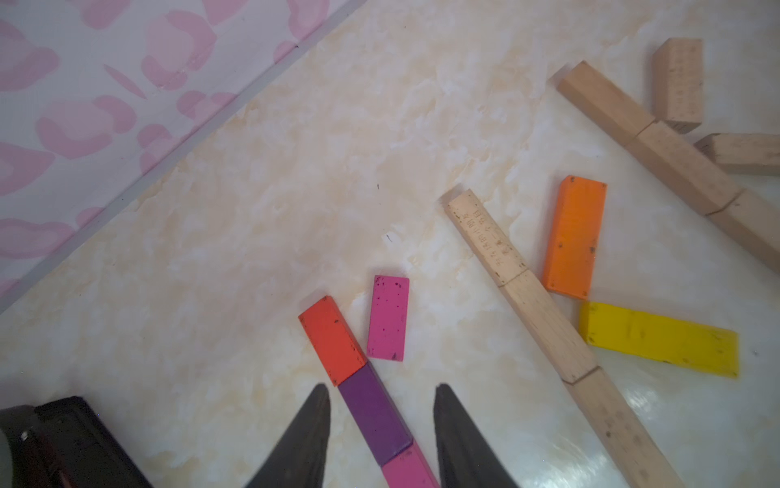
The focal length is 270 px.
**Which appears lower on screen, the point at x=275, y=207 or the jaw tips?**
the jaw tips

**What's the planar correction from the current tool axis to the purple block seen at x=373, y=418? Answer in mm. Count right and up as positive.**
(-6, -115)

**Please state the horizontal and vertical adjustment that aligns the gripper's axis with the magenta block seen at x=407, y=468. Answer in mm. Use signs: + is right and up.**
(19, -135)

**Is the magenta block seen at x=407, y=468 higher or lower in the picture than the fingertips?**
lower

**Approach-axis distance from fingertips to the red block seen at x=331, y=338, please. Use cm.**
10.2

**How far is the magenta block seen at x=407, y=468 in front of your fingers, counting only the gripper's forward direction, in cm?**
4.4

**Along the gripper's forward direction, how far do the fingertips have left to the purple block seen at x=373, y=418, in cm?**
6.5

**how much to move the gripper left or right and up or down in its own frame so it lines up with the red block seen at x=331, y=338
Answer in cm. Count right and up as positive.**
(-4.0, -7.7)

